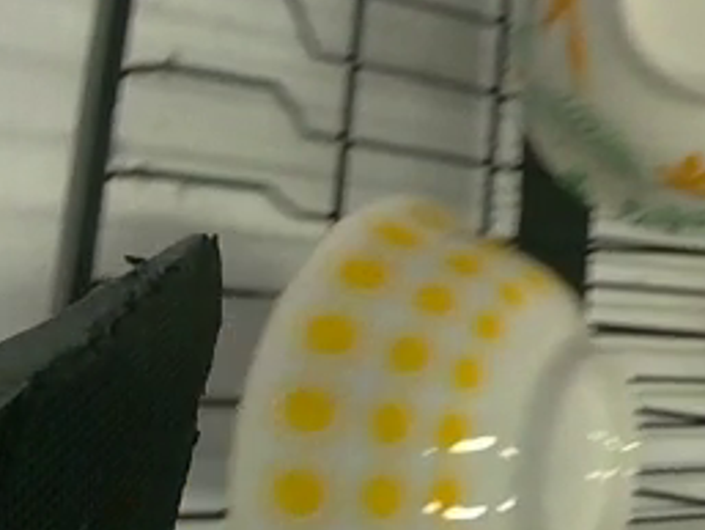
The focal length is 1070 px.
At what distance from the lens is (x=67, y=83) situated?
1.134 feet

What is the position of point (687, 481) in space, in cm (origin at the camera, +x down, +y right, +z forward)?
(9.1, 14.0, 44.4)

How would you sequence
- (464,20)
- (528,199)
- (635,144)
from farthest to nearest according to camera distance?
(464,20) → (528,199) → (635,144)

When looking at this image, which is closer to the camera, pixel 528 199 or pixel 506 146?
pixel 528 199

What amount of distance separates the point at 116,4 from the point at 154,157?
0.130 m

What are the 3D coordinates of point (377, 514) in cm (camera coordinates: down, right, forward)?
(4.9, 0.6, 22.1)

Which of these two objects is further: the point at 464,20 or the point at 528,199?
the point at 464,20

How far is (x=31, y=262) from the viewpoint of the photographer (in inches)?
13.53

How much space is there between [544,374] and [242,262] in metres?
0.157

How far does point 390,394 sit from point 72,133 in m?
0.170

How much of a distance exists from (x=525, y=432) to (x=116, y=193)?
0.176m

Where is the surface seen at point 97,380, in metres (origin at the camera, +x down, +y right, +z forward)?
(0.011, -0.025, 0.114)

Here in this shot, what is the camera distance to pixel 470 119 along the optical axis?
1.329 ft

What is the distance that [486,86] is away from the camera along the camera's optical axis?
16.05 inches

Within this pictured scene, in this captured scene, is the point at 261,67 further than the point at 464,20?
No

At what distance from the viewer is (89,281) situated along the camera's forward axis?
230 millimetres

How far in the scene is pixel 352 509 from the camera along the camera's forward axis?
0.724ft

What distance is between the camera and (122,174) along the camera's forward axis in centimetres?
35.2

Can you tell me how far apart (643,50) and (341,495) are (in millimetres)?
132

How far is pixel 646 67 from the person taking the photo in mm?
263

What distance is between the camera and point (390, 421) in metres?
0.222

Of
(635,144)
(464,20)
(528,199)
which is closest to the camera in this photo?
(635,144)

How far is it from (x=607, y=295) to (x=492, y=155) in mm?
75
